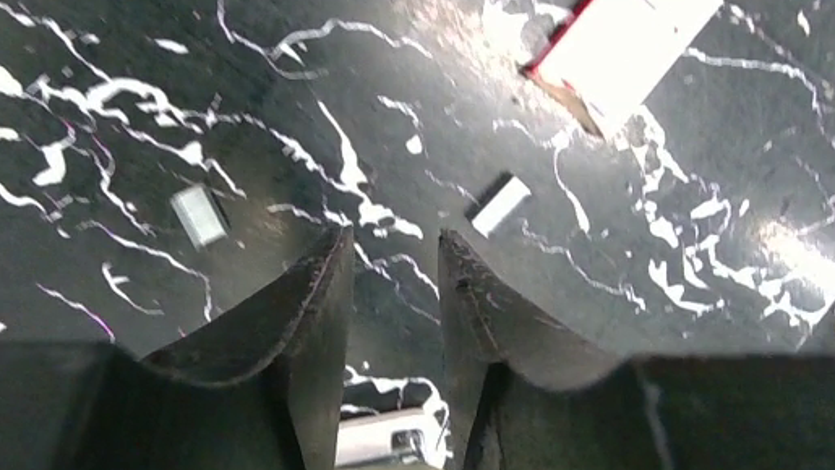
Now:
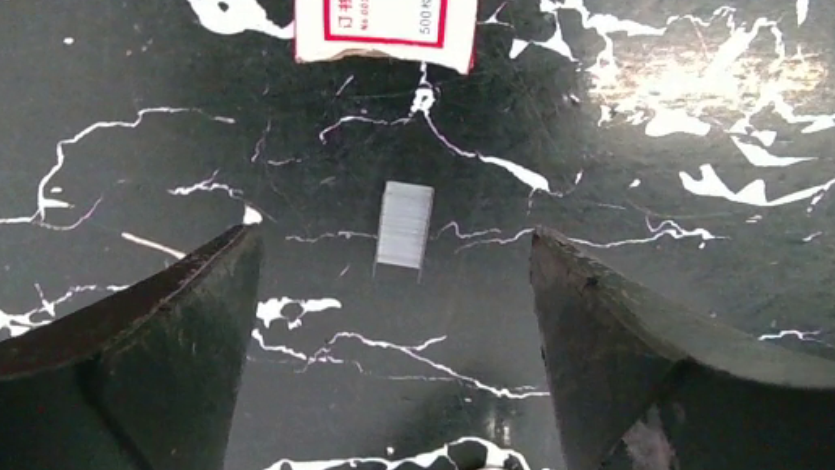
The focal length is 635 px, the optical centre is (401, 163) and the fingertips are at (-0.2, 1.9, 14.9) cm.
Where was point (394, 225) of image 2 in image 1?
[494, 203]
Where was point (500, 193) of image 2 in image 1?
[562, 218]
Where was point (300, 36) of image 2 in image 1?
[544, 64]
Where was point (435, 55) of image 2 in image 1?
[599, 120]
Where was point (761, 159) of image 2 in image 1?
[689, 276]
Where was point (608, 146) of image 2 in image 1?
[628, 224]
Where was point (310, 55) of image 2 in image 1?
[547, 76]
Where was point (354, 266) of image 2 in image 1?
[450, 215]
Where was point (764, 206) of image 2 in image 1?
[676, 304]
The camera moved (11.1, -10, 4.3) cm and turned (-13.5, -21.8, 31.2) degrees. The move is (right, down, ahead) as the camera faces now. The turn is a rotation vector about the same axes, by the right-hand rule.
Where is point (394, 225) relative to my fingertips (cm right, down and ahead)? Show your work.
In image 1: (494, 203)
Lens distortion: small
Corrected for the turn = (494, 203) rotated by (13.5, 21.8, -31.2) degrees = (728, -84)
Disparity in x = 728 - 394 = 334 px
Pixels from centre = 728 - 401 = 327 px
Depth = (focal length * move right - pixels from centre * move ahead) / disparity = (635 * 11.1 - 327 * 4.3) / 334 = (7048.5 - 1406.1) / 334 = 5642.4 / 334 = 16.9 cm
Right of the camera = (x - centre x) * depth / focal length = (394 - 401) * 16.9 / 635 = -0.2 cm
Down from the camera = (y - centre y) * depth / focal length = (225 - 163) * 16.9 / 635 = 1.7 cm
From the fingertips = (right, down, depth) - fingertips = (-0.2, 1.7, 16.9) - (-0.2, 1.9, 14.9) = (0.0, -0.2, 2.0) cm
Between the fingers? maybe
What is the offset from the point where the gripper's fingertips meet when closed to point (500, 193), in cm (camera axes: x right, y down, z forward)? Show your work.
In image 1: (562, 218)
Lens distortion: small
Corrected for the turn = (562, 218) rotated by (13.5, 21.8, -31.2) degrees = (821, -119)
Disparity in x = 821 - 500 = 321 px
Pixels from centre = 821 - 401 = 420 px
Depth = (focal length * move right - pixels from centre * move ahead) / disparity = (635 * 11.1 - 420 * 4.3) / 321 = (7048.5 - 1806) / 321 = 5242.5 / 321 = 16.3 cm
Right of the camera = (x - centre x) * depth / focal length = (500 - 401) * 16.3 / 635 = 2.5 cm
Down from the camera = (y - centre y) * depth / focal length = (193 - 163) * 16.3 / 635 = 0.8 cm
From the fingertips = (right, down, depth) - fingertips = (2.5, 0.8, 16.3) - (-0.2, 1.9, 14.9) = (2.7, -1.1, 1.4) cm
Between the fingers? no
